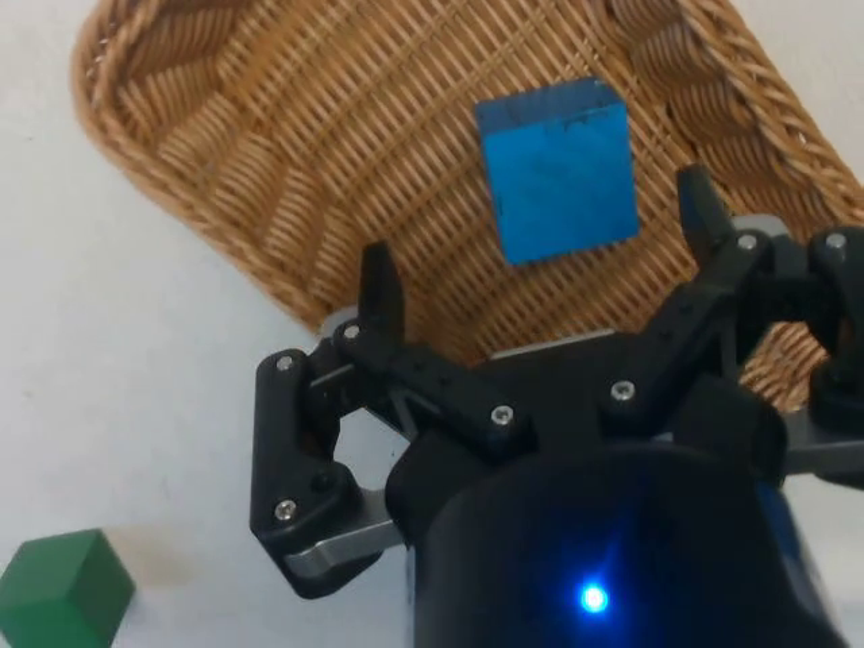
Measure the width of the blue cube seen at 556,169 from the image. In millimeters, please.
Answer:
Close to 49 mm.
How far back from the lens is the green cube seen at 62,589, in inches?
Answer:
Approximately 16.9 in.
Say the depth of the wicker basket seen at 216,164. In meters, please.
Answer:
It's roughly 0.312 m from the lens.
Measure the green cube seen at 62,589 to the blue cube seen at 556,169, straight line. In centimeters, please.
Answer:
My estimate is 33.5 cm.
